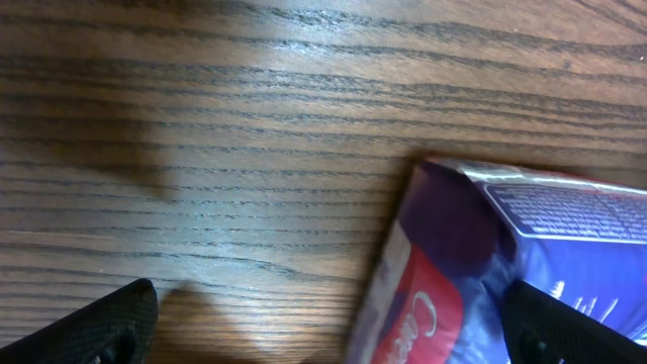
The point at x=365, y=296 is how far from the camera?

Seen from the camera, the point at x=365, y=296 lies at a depth of 0.162 m.

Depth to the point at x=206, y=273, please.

The distance from the camera to the point at x=206, y=273 is 0.132 m.

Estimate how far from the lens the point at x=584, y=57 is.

Measured from the camera, the point at x=584, y=57 is 0.133 m away.

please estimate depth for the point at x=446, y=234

By my estimate, the point at x=446, y=234 is 0.114 m from the camera.

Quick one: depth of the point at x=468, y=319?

From the lens, the point at x=468, y=319 is about 0.101 m away.

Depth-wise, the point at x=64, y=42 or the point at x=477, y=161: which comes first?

Of the two, the point at x=64, y=42 and the point at x=477, y=161, the one nearest the camera is the point at x=64, y=42.

